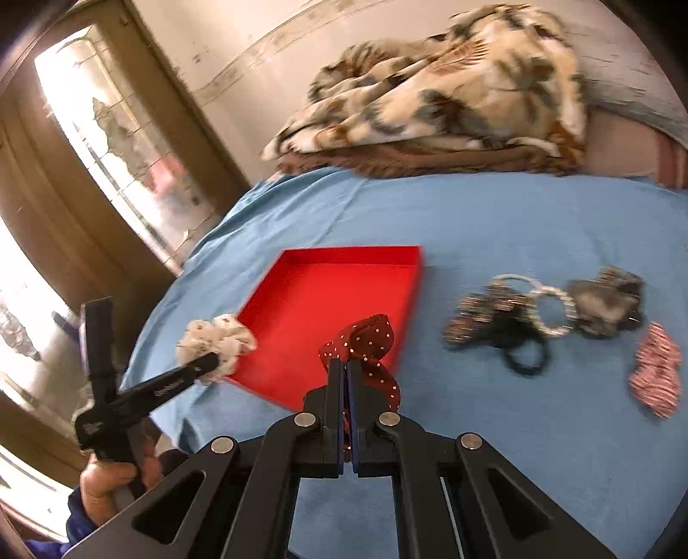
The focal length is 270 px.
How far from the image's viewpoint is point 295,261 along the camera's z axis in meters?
0.449

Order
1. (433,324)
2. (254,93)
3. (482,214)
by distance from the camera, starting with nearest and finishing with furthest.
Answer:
(433,324)
(482,214)
(254,93)

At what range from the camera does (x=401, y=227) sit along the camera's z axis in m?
0.421

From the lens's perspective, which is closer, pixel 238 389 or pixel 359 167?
pixel 238 389

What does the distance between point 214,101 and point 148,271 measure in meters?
0.868

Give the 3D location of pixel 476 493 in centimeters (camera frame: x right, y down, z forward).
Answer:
(3.3, 4.8, 4.4)

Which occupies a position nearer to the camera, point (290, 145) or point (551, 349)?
point (551, 349)

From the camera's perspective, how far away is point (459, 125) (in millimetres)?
385

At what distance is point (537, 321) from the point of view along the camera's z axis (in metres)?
0.222

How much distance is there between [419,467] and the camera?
5.4 centimetres

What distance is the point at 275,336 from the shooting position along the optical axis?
0.357 meters

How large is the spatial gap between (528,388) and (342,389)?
8.04 inches

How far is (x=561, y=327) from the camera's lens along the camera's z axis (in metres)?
0.205

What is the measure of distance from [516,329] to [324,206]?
1.564 feet

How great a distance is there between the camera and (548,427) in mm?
155

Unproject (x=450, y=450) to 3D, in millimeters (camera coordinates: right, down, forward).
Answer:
(33, 46, 64)

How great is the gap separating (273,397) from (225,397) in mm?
81

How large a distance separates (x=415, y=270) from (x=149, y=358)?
0.575 metres

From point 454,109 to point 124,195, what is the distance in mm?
1137

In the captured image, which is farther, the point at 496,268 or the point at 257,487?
the point at 496,268

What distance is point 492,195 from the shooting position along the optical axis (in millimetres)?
386

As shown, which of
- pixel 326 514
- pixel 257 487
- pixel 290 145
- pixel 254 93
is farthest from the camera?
pixel 254 93

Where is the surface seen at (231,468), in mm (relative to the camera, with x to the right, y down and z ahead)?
(-29, 46, 56)
